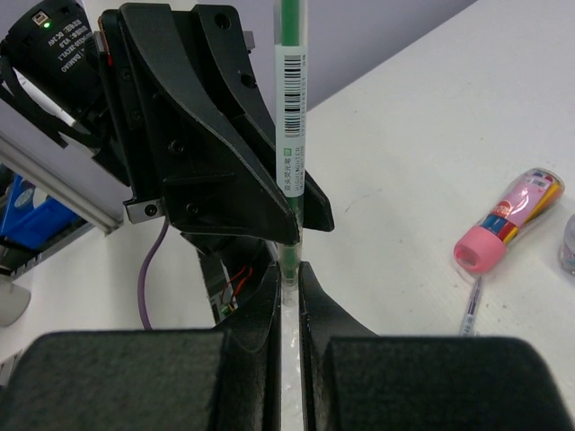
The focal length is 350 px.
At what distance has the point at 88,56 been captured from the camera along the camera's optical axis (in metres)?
0.20

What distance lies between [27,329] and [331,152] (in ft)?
2.16

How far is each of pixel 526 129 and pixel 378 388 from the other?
54.2 centimetres

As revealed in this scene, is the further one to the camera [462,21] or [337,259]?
[462,21]

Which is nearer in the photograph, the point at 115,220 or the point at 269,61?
the point at 269,61

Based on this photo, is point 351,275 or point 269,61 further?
point 269,61

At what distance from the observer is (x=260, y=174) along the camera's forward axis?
12.6cm

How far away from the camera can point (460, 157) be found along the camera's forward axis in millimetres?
481

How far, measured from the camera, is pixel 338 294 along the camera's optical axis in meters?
0.44

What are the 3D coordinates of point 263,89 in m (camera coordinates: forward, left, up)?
(0.677, 0.060, 0.253)

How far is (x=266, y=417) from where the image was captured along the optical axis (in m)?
0.06

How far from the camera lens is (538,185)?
368mm

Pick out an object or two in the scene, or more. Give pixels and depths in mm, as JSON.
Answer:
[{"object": "pink marker", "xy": [508, 221], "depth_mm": 366}]

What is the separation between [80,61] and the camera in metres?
0.20

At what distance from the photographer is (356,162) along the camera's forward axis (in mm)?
557

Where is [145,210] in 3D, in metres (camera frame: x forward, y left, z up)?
(0.175, 0.074, 0.005)

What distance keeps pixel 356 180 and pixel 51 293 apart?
0.63 meters

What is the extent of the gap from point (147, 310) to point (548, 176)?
568 mm
